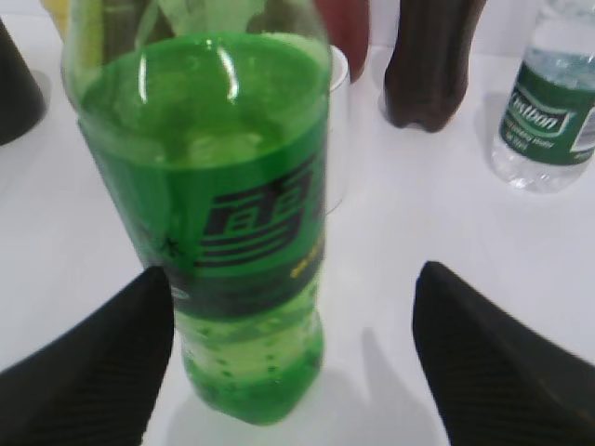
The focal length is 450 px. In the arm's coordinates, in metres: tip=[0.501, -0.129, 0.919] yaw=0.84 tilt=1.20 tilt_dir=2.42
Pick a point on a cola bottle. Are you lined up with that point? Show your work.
Cola bottle: at (429, 67)
Spot straight below the gripper: (298, 407)
Gap right in the picture: about 0.080 m
Gap up in the picture: about 0.177 m
Picture right, in the arm's axes = (cos(yaw), sin(yaw)) = (cos(0.84), sin(0.84)) = (0.667, 0.745)
Picture up, in the arm's axes = (-sin(yaw), cos(yaw)) = (-0.745, 0.667)
Move = gap right * picture right + gap up * picture up = 0.080 * (0.667, 0.745) + 0.177 * (-0.745, 0.667) = (-0.079, 0.178) m
Goal = tip + move = (0.501, -0.129) + (-0.079, 0.178) = (0.422, 0.049) m
Length of the move = sqrt((-0.079)^2 + 0.178^2) = 0.195 m
Lined up (within 0.02 m)? 0.195 >= 0.02, so no
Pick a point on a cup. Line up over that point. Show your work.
Cup: at (339, 177)
Spot straight below the gripper: (298, 407)
Gap right in the picture: about 0.024 m
Gap up in the picture: about 0.110 m
Picture right, in the arm's axes = (cos(yaw), sin(yaw)) = (cos(0.84), sin(0.84)) = (0.667, 0.745)
Picture up, in the arm's axes = (-sin(yaw), cos(yaw)) = (-0.745, 0.667)
Move = gap right * picture right + gap up * picture up = 0.024 * (0.667, 0.745) + 0.110 * (-0.745, 0.667) = (-0.066, 0.091) m
Goal = tip + move = (0.501, -0.129) + (-0.066, 0.091) = (0.435, -0.038) m
Length of the move = sqrt((-0.066)^2 + 0.091^2) = 0.112 m
Lined up before the move (within 0.02 m)? 0.112 >= 0.02, so no
